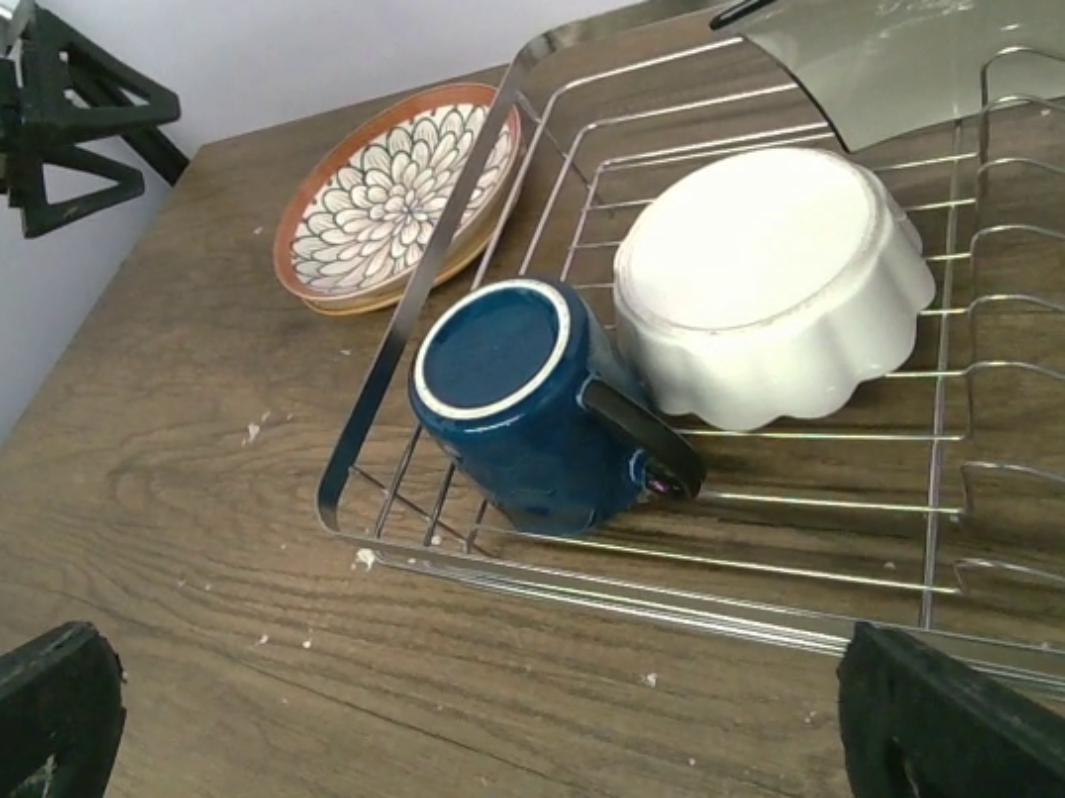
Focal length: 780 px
Prompt: If I push the bowl at x=773, y=286 from its left side, will it move toward the centre or away from the centre of the photo?
Response: Away from the centre

Prompt: In a right-to-left scan of the image, is the patterned plate at x=359, y=220 met before or after the midpoint?
Response: After

